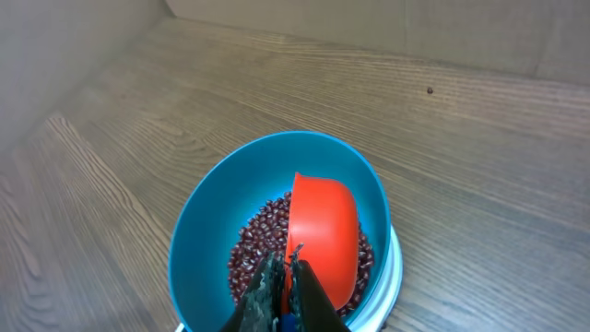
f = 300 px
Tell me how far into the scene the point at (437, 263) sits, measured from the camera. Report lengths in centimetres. Roughly 25.4 cm.
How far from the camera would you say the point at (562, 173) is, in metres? About 0.259 m.
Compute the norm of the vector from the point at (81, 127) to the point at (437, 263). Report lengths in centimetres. They're about 71.4 cm apart.
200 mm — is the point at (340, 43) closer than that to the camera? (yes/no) No
